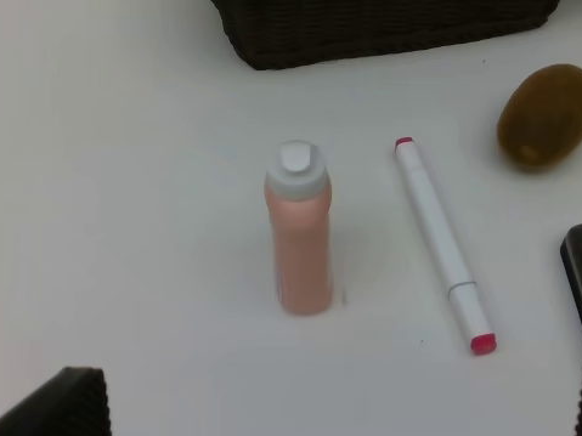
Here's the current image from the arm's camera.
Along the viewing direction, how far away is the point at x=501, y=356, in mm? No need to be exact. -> 414 mm
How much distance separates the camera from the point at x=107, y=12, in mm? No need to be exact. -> 598 mm
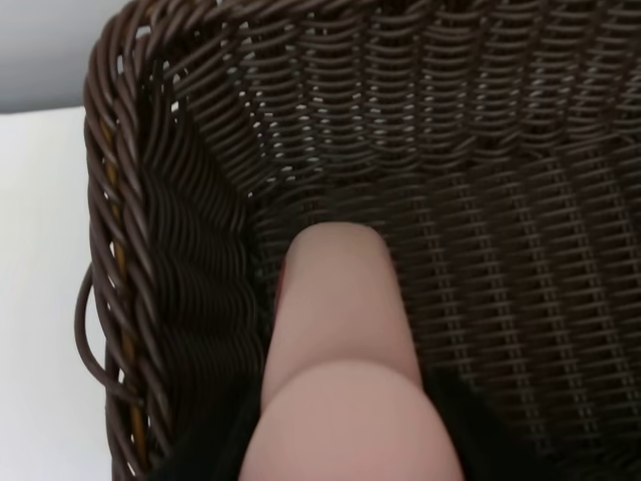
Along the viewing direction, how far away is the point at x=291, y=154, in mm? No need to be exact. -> 248 mm
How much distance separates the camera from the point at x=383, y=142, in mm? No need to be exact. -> 250 mm
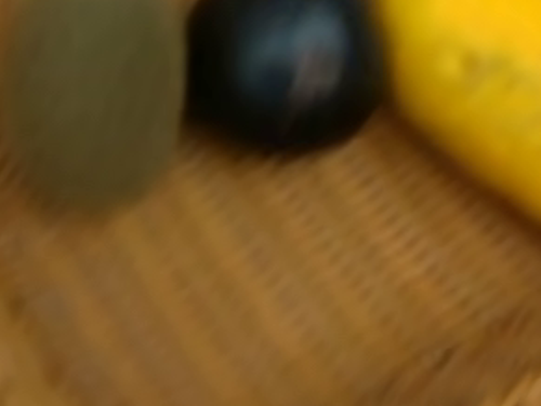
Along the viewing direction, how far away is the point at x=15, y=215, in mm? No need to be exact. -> 351 mm
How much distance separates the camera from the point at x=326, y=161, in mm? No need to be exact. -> 383 mm
